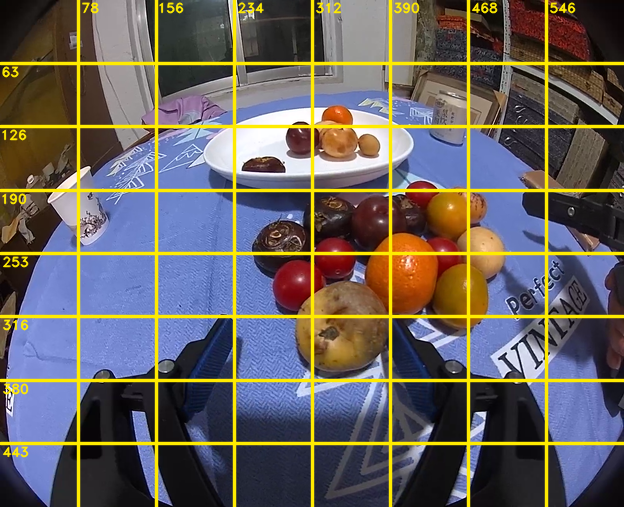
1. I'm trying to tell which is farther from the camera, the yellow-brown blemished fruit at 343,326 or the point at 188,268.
The point at 188,268
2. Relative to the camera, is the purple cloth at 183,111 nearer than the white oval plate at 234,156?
No
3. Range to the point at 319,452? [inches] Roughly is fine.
3 inches
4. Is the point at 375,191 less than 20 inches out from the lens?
Yes
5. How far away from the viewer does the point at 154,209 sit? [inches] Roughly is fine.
9 inches
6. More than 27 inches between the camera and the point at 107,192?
No
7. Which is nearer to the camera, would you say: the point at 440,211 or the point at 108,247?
The point at 440,211
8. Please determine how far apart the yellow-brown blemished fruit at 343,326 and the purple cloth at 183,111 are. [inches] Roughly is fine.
45 inches
